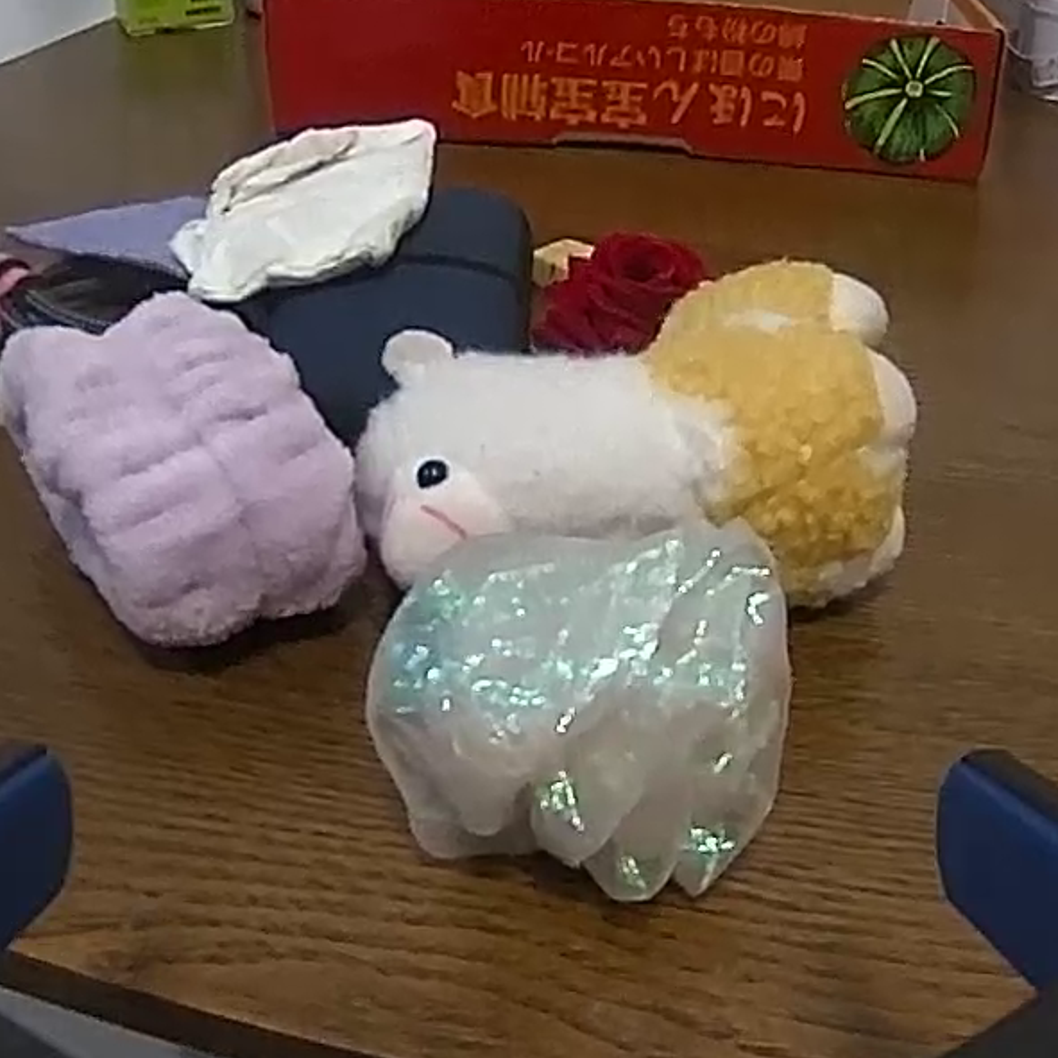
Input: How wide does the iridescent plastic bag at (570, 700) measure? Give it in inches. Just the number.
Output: 2.5
